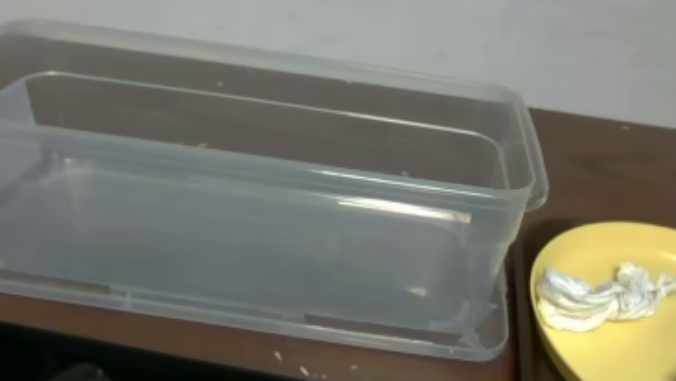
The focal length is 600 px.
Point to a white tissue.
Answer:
x=608, y=293
